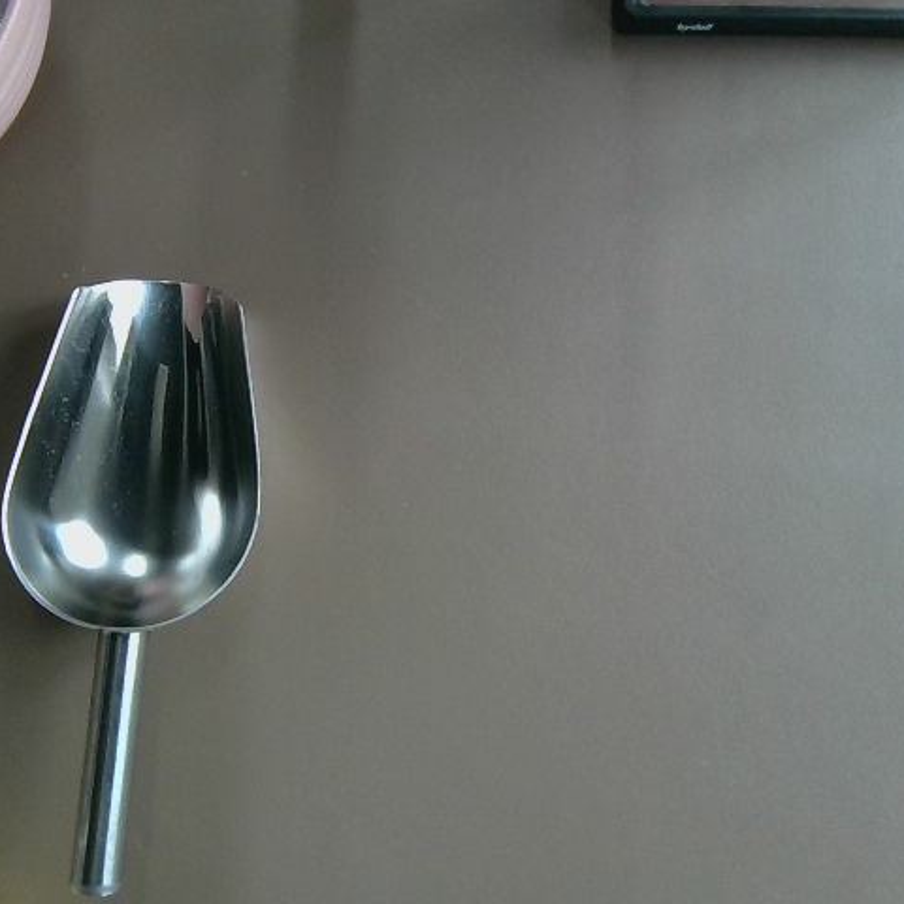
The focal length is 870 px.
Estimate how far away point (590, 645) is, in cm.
38.4
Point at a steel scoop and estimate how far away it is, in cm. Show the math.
Pixel: (132, 471)
Edges: (5, 544), (198, 609)
Size in pixels = √((198 − 5)² + (609 − 544)²) = 204 px
Physical size ≈ 7.8 cm
Distance from the camera = focal length × physical size / size in pixels = 870 × 7.8 / 204 = 33.3 cm
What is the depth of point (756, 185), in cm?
39.5
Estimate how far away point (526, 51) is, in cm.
39.3
